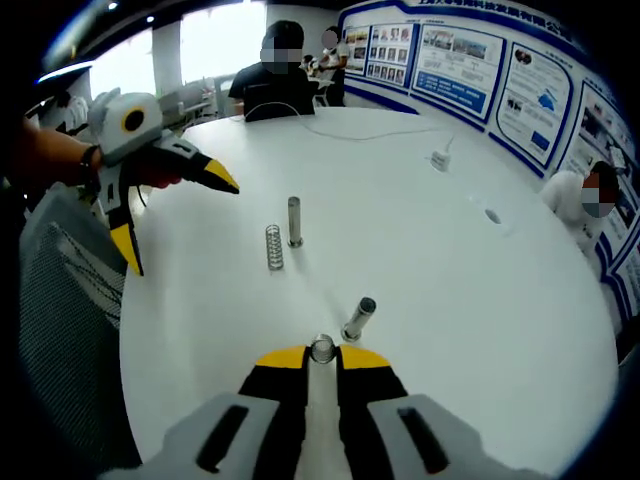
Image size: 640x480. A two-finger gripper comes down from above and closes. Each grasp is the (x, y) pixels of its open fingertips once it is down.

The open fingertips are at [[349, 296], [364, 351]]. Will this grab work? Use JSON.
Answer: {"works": true}

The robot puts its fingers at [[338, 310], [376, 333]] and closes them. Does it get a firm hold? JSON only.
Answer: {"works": true}

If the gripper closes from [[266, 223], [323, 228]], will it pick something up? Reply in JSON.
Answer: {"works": true}

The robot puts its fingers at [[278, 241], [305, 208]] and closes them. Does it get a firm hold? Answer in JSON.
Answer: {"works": true}

